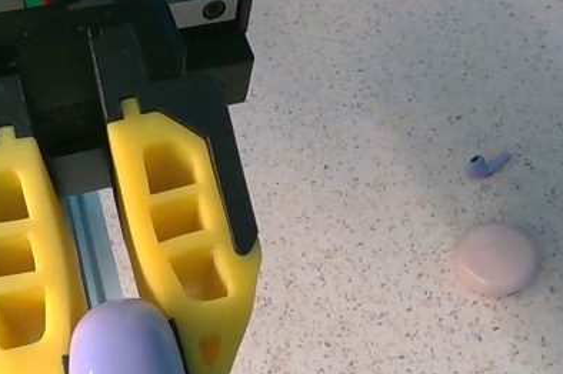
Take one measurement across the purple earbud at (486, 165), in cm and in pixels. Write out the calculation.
Real size ≈ 3.0 cm
Endpoints: (464, 168), (507, 163)
Size in the image = √((507 − 464)² + (168 − 163)²) = 43 px
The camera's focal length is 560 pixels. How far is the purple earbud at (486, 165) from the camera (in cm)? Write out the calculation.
Depth = focal length × real size ÷ size in the image = 560 × 3.0 ÷ 43 = 39.1 cm
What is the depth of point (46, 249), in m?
0.110
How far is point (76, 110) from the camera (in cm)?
13.9
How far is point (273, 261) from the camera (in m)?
0.423
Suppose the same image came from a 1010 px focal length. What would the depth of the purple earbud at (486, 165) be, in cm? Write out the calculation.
Depth = focal length × real size ÷ size in the image = 1010 × 3.0 ÷ 43 = 70.5 cm
